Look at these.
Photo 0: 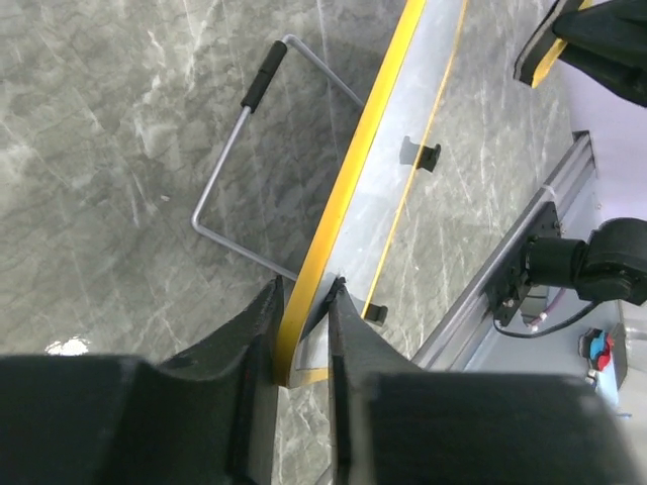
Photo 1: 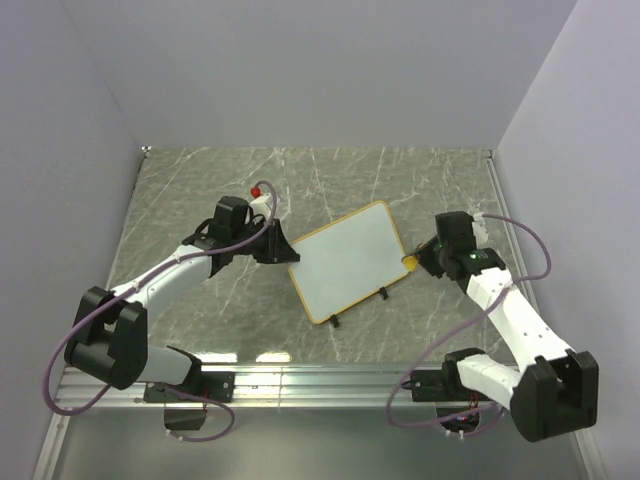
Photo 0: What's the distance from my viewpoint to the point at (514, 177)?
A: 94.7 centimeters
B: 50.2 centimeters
B
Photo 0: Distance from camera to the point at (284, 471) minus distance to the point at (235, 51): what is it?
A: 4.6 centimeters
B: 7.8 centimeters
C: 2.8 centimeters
A
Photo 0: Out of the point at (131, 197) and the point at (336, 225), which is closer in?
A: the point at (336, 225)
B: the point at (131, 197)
A
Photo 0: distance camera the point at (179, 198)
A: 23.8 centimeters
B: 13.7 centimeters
A
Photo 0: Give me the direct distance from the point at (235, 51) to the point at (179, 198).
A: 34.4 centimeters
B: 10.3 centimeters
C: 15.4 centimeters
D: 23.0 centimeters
B
